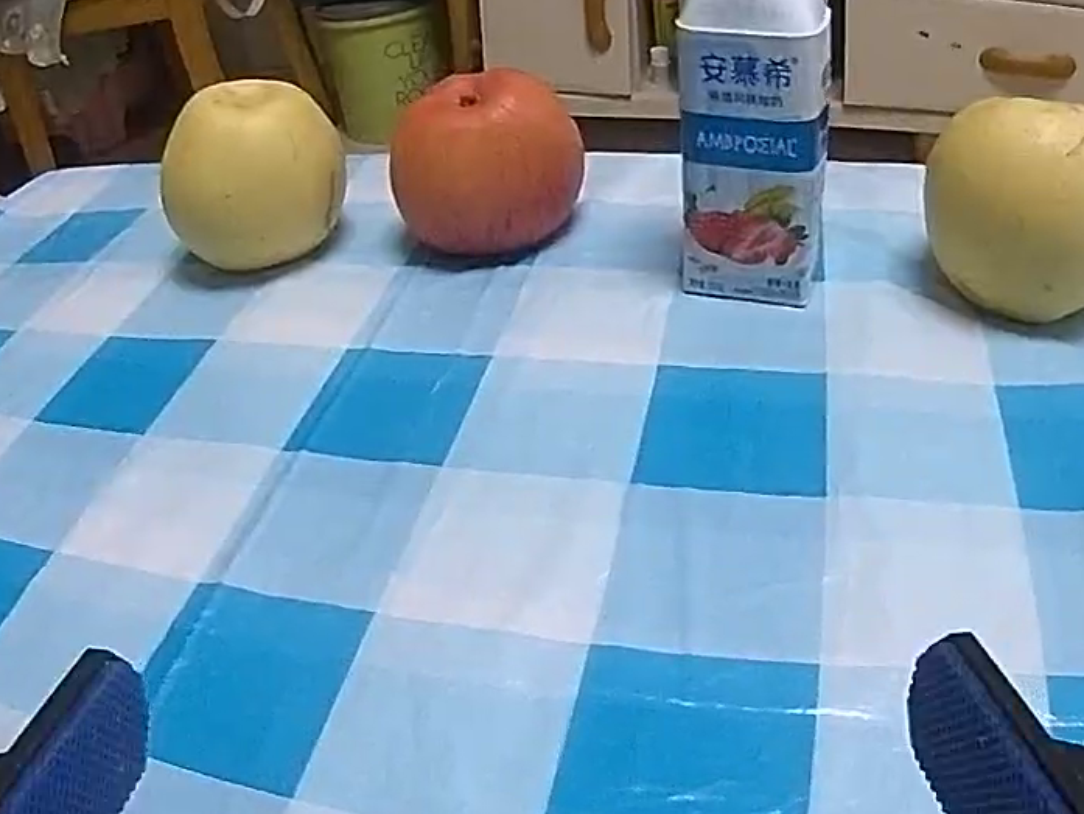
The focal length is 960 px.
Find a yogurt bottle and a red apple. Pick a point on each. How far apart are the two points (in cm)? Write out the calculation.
Yogurt bottle: pixel (751, 19), depth ≈ 27.4 cm
Red apple: pixel (482, 145), depth ≈ 34.6 cm
Offset in the image plane ≈ 8.9 cm
Depth offset = 34.6 − 27.4 = 7.2 cm
Distance = √(offset in the image plane² + depth offset²) = √(8.9² + 7.2²) = 11.4 cm
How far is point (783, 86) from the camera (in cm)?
28.2
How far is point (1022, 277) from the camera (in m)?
0.284
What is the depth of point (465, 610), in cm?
23.6
